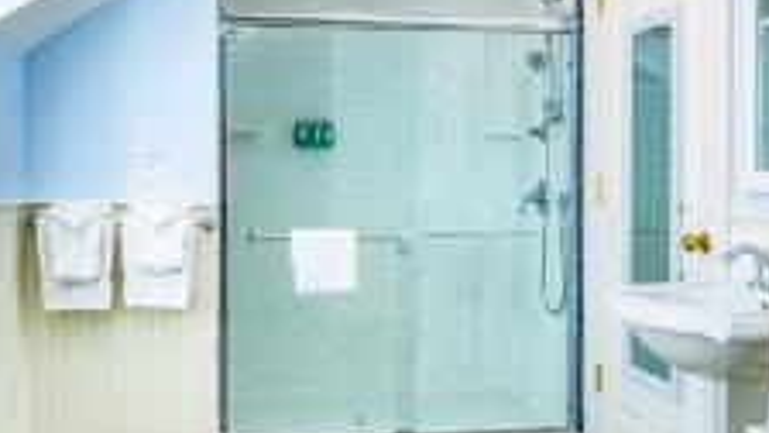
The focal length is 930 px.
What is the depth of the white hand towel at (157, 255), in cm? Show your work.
Endpoints: (159, 201), (159, 310)
Real span ≈ 36.2 cm
Apparent span = 310 − 201 = 109 px
Depth = focal length × real span ÷ apparent span = 930 × 36.2 ÷ 109 = 308.9 cm
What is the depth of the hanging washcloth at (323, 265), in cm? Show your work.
Endpoints: (290, 261), (358, 261)
Real span ≈ 25.7 cm
Apparent span = 358 − 290 = 68 px
Depth = focal length × real span ÷ apparent span = 930 × 25.7 ÷ 68 = 351.5 cm
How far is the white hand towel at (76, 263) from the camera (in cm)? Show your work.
Endpoints: (76, 201), (76, 311)
Real span ≈ 36.1 cm
Apparent span = 311 − 201 = 110 px
Depth = focal length × real span ÷ apparent span = 930 × 36.1 ÷ 110 = 305.2 cm
